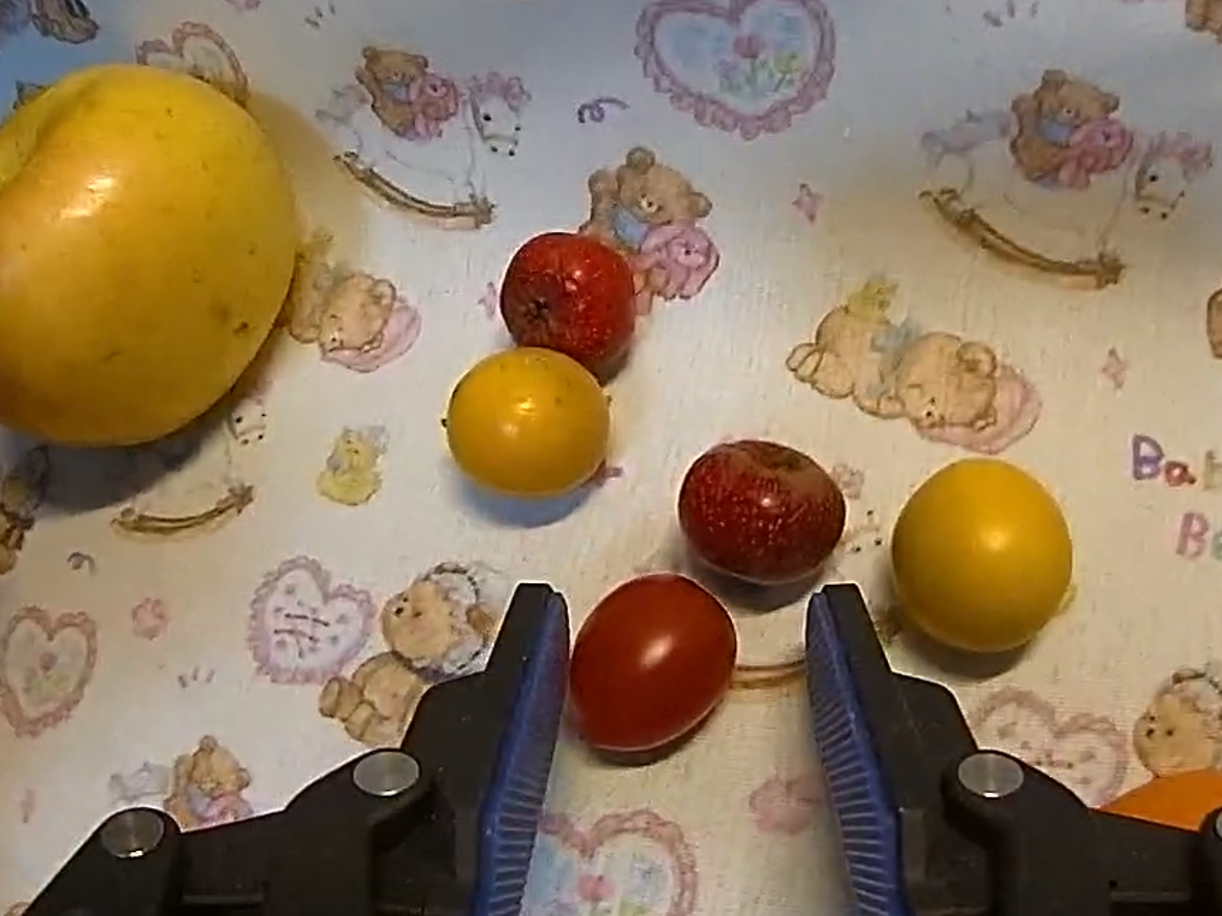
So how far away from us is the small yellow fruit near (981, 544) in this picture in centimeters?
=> Approx. 11.8 cm.
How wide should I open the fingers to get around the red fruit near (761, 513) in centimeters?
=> Approx. 2.6 cm.
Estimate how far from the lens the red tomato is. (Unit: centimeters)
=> Approx. 12.0 cm.
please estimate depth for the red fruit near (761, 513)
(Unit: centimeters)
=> Approx. 12.9 cm.
